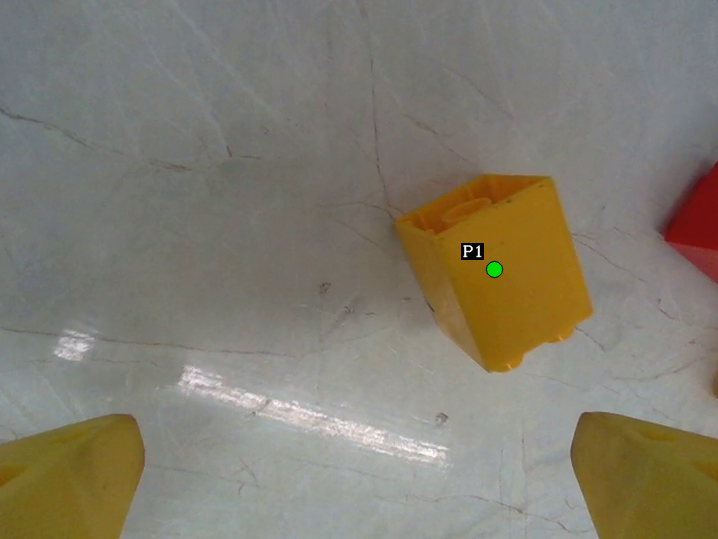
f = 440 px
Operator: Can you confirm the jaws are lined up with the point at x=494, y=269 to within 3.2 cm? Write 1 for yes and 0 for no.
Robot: 0
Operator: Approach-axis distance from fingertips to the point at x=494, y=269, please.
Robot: 2.4 cm
